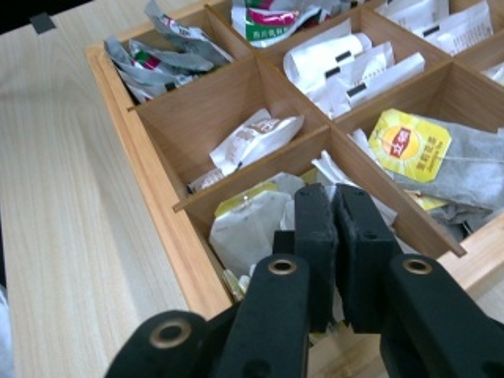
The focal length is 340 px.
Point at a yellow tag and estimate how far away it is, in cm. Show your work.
Pixel: (408, 140)
Opposite edges: (373, 130), (442, 159)
Size in pixels = √((442 - 373)² + (159 - 130)²) = 75 px
Actual size ≈ 3.1 cm
Depth = focal length · actual size / size in pixels = 340 · 3.1 / 75 = 14.1 cm
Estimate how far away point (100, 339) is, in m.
0.178
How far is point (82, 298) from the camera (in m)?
0.193
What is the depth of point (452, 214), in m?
0.145
